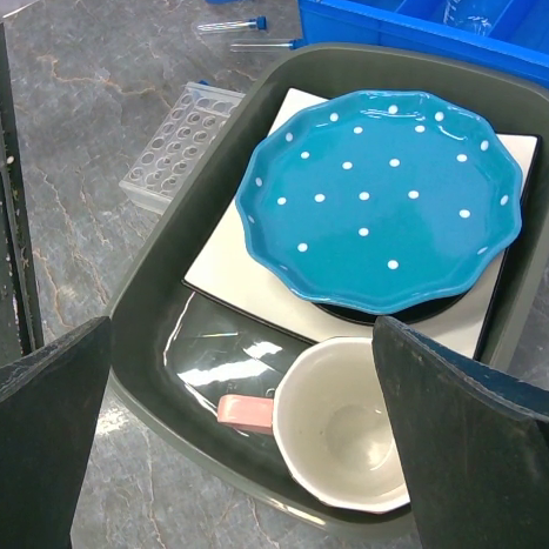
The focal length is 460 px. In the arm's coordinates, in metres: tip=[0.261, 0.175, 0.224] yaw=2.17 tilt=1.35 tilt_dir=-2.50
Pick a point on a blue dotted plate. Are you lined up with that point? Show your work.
Blue dotted plate: pixel (376, 201)
Going straight down, the gripper lands at: (280, 395)
Offset right in the picture ≈ 0.070 m
Offset up in the picture ≈ 0.148 m
Picture right, in the arm's axes = (cos(yaw), sin(yaw)) = (cos(2.17), sin(2.17)) = (-0.564, 0.826)
Picture up, in the arm's axes = (-sin(yaw), cos(yaw)) = (-0.826, -0.564)
Move = offset right * picture right + offset up * picture up = 0.070 * (-0.564, 0.826) + 0.148 * (-0.826, -0.564) = (-0.162, -0.026) m
New position = tip + move = (0.261, 0.175) + (-0.162, -0.026) = (0.099, 0.149) m
Distance to move = sqrt((-0.162)^2 + (-0.026)^2) = 0.164 m
Lined up (within 0.02 m)? 0.164 >= 0.02, so no
